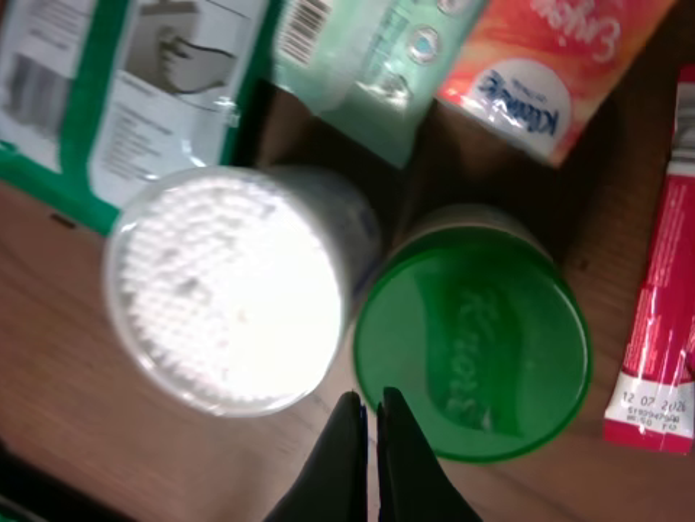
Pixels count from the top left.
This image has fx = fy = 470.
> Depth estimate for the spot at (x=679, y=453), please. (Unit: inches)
About 7.7 in
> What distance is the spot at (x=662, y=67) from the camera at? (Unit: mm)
About 170 mm
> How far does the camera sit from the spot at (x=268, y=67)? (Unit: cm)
About 19.8 cm
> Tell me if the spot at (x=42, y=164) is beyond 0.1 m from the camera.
Yes
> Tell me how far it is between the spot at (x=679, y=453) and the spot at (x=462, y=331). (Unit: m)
About 0.144 m
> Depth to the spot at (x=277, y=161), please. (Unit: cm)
About 21.5 cm
